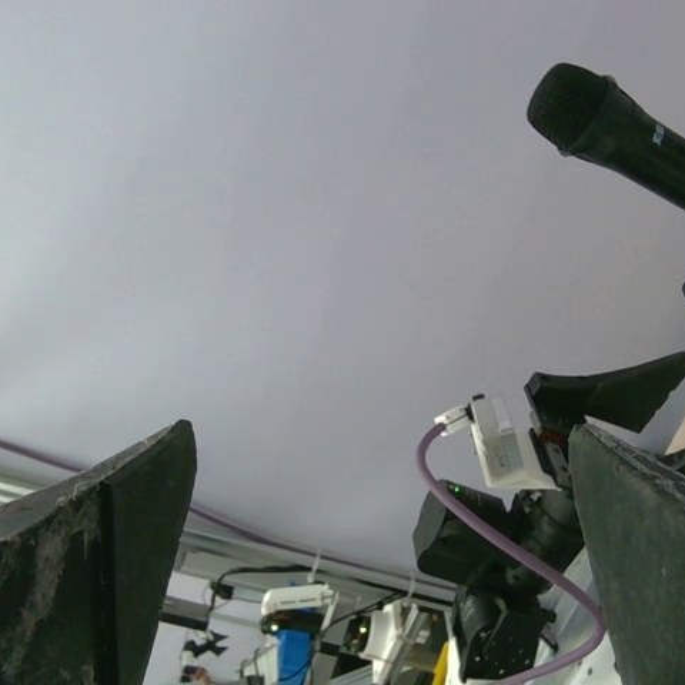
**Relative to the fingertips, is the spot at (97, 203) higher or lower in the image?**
The spot at (97, 203) is higher in the image.

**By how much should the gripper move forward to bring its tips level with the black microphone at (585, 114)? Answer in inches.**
9.7 in from the fingertips.

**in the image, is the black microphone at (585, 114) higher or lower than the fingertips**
In the image, the black microphone at (585, 114) appears higher than the fingertips.

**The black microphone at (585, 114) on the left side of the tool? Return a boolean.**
False

